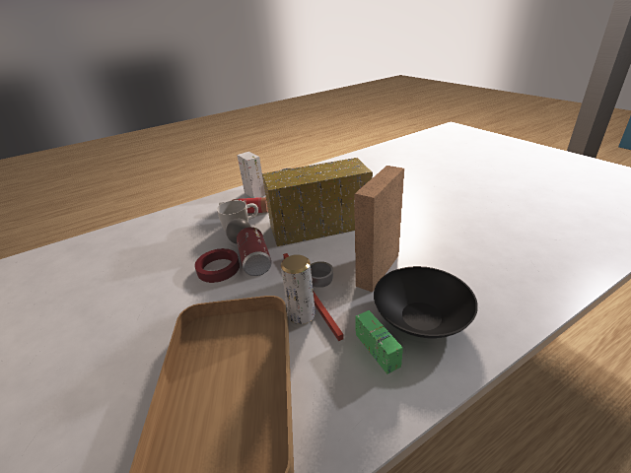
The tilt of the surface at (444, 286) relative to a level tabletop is 44°.
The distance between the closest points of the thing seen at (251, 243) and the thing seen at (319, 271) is 9 cm.
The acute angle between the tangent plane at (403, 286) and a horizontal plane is 39°.
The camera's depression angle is 33°.
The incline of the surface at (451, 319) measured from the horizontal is 34°.
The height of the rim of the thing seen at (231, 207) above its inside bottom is 6 cm.
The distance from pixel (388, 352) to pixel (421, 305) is 18 cm.
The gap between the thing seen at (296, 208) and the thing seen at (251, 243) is 3 cm.
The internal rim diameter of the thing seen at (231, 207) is 8 cm.
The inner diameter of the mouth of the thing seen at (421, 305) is 18 cm.
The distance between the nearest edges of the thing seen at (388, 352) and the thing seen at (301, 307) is 9 cm.
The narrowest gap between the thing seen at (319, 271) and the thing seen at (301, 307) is 6 cm.
